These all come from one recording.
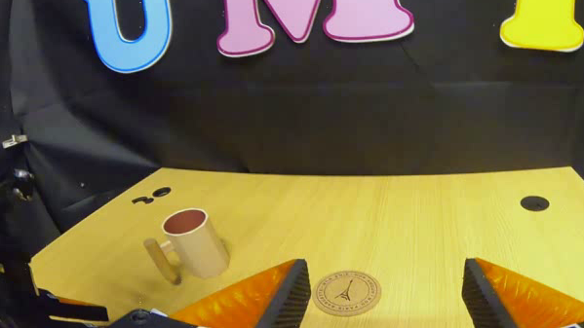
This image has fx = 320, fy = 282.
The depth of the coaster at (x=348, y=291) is 14.3 inches.
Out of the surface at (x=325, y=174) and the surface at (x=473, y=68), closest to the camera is the surface at (x=473, y=68).
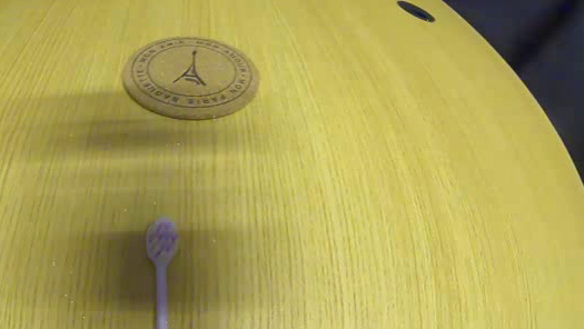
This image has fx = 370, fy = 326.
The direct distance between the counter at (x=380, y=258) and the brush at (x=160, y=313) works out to 4.7 inches.
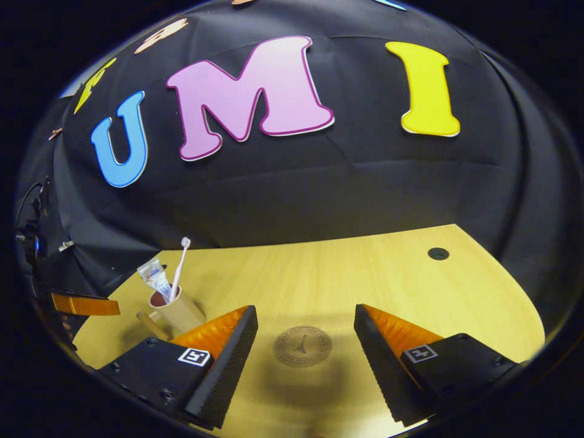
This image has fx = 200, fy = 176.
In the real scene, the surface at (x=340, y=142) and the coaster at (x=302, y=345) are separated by 16.9 inches, point to point.
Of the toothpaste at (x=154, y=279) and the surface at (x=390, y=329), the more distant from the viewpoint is the toothpaste at (x=154, y=279).
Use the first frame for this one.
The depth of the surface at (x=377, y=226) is 18.9 inches.
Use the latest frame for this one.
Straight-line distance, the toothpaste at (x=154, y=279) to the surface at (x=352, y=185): 18.1 inches.
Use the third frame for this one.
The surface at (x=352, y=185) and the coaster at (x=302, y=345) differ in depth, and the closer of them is the coaster at (x=302, y=345).
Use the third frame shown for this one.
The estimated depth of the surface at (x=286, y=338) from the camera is 9.9 inches.
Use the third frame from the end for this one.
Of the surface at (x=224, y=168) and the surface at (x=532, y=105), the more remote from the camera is the surface at (x=224, y=168).
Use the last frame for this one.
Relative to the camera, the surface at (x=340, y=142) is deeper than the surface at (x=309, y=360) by 6.7 inches.
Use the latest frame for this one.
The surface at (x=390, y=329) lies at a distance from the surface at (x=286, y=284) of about 12.3 inches.
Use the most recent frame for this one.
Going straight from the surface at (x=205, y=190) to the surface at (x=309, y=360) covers 18.7 inches.
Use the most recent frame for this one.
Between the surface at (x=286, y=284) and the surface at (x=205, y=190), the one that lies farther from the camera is the surface at (x=205, y=190).
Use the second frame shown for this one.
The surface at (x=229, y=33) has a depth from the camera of 10.9 inches.
